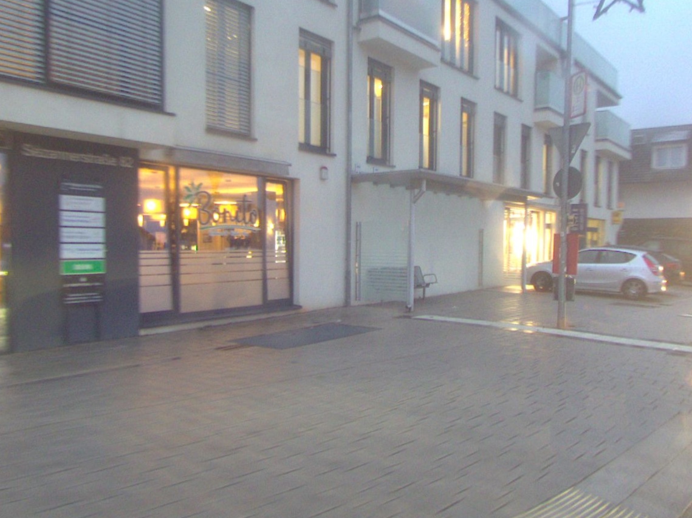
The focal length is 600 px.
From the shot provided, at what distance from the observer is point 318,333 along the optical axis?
987 centimetres

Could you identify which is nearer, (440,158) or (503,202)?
(440,158)

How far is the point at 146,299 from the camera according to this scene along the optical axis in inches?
386

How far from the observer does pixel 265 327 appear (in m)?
10.4

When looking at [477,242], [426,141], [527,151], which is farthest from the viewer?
[527,151]

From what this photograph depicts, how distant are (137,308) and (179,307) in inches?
37.8

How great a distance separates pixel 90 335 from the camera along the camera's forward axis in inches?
347

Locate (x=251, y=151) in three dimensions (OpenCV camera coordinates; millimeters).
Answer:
(-1813, -1969, 11443)

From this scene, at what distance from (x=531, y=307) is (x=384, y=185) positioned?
450 centimetres

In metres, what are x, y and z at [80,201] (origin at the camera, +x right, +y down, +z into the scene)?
(-3.88, -0.82, 8.61)

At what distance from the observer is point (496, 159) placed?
21.4 m

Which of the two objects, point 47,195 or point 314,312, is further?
point 314,312

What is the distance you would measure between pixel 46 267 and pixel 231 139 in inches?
163

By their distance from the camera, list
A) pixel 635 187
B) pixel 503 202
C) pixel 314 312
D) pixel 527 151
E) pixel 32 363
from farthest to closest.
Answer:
pixel 635 187 > pixel 527 151 > pixel 503 202 > pixel 314 312 > pixel 32 363

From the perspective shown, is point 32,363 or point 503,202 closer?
point 32,363

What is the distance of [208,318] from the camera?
10.7 meters

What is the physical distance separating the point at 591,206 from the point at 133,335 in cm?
2235

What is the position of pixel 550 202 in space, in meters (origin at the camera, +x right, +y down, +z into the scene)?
(8.20, -2.21, 24.87)

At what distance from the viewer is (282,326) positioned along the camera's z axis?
10423mm

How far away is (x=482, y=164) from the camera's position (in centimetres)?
1974

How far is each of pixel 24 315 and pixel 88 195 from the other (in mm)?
1884

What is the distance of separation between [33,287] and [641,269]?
16438 millimetres

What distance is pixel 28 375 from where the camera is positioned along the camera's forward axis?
8008mm
